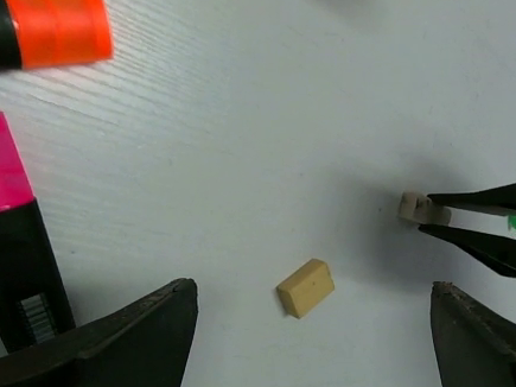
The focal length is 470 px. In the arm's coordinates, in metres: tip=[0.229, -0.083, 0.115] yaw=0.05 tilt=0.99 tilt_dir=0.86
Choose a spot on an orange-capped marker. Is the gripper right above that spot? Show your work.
Orange-capped marker: pixel (52, 26)
Spot straight below the gripper: (157, 238)
Error right in the image ~ -0.040 m
Error up in the image ~ 0.085 m
Image right, in the arm's axes = (cos(yaw), sin(yaw)) = (cos(0.05), sin(0.05)) = (0.999, 0.050)
Image up, in the arm's axes = (-sin(yaw), cos(yaw)) = (-0.050, 0.999)
Move = error right * image right + error up * image up = -0.040 * (0.999, 0.050) + 0.085 * (-0.050, 0.999) = (-0.044, 0.083) m
Goal = tip + move = (0.229, -0.083) + (-0.044, 0.083) = (0.185, 0.000) m
Distance to move = sqrt((-0.044)**2 + 0.083**2) = 0.094 m
Lined up (within 0.02 m)? 0.094 >= 0.02, so no
